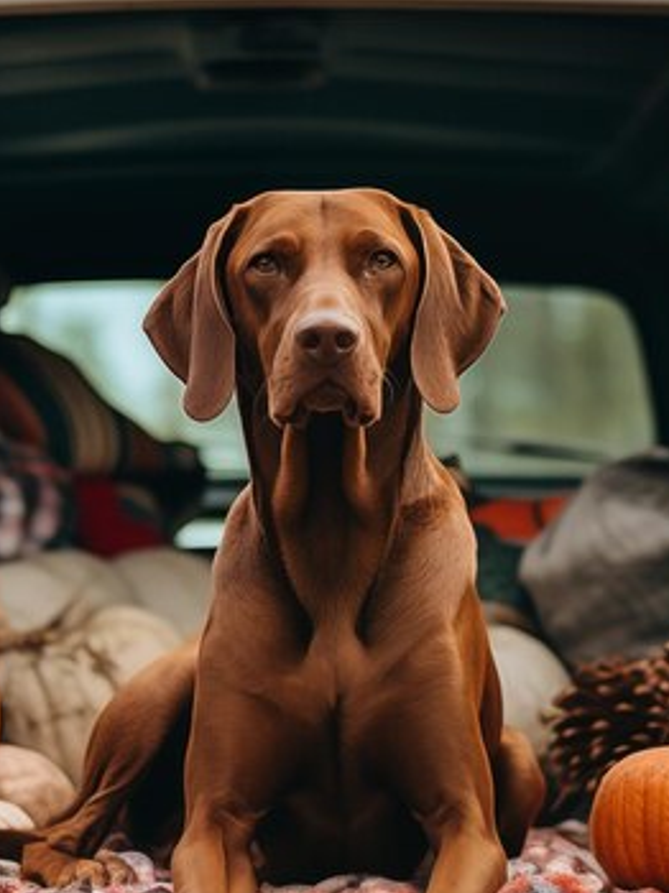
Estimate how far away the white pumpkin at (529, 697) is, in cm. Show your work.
Opposite edges: (519, 628), (542, 755)
Actual size ≈ 29.0 cm
Apparent size = √((542 - 519)² + (755 - 628)²) = 129 px
Focal length ≈ 2050 px
Depth = focal length × actual size / apparent size = 2050 × 29.0 / 129 = 460.9 cm
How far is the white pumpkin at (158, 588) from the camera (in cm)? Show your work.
Opposite edges: (115, 571), (212, 571)
Actual size ≈ 23.5 cm
Apparent size = 212 - 115 = 97 px
Depth = focal length × actual size / apparent size = 2050 × 23.5 / 97 = 496.6 cm
